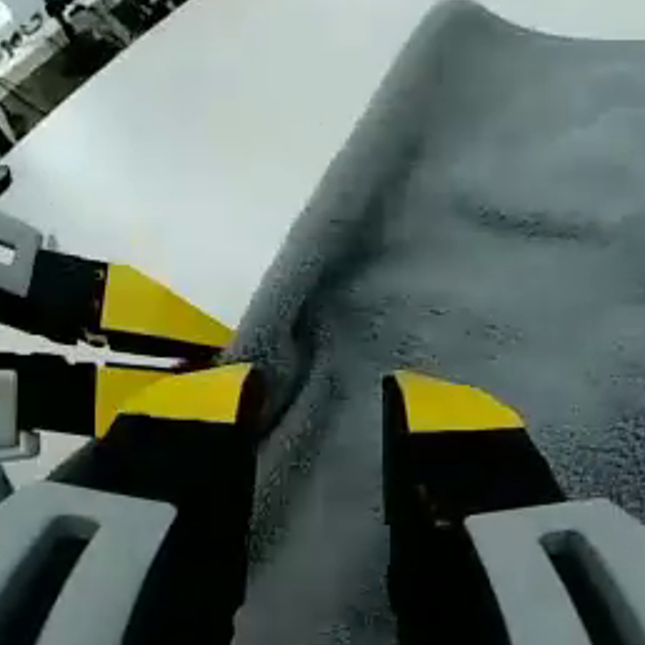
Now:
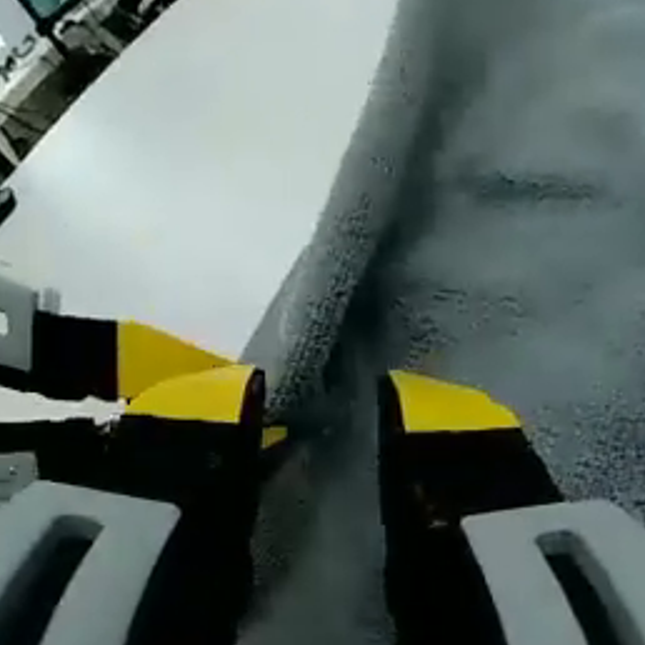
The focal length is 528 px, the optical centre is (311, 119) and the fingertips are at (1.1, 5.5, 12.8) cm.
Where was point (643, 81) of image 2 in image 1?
[634, 137]
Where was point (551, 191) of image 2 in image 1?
[539, 228]
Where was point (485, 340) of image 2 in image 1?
[466, 359]
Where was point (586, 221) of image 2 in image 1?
[570, 259]
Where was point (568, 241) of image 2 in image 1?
[552, 275]
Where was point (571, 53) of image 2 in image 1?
[564, 105]
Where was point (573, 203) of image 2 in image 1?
[559, 242]
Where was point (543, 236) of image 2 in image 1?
[528, 268]
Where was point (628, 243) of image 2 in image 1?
[605, 288]
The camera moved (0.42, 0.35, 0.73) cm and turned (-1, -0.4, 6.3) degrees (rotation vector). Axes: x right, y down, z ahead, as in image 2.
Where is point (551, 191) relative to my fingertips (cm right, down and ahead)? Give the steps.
Same point in image 1: (539, 228)
Lens distortion: too large to triangulate
Depth ≈ 16.0 cm
Right of the camera ≈ 7.9 cm
Down from the camera ≈ 2.4 cm
Offset = (right, down, depth) - fingertips = (7.9, 2.4, 16.0) - (1.1, 5.5, 12.8) = (6.8, -3.1, 3.2) cm
Would the fingertips close on that exact spot? no
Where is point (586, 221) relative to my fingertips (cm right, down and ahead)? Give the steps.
Same point in image 1: (570, 259)
Lens distortion: too large to triangulate
Depth ≈ 14.8 cm
Right of the camera ≈ 8.7 cm
Down from the camera ≈ 3.2 cm
Offset = (right, down, depth) - fingertips = (8.7, 3.2, 14.8) - (1.1, 5.5, 12.8) = (7.6, -2.3, 2.0) cm
Would the fingertips close on that exact spot? no
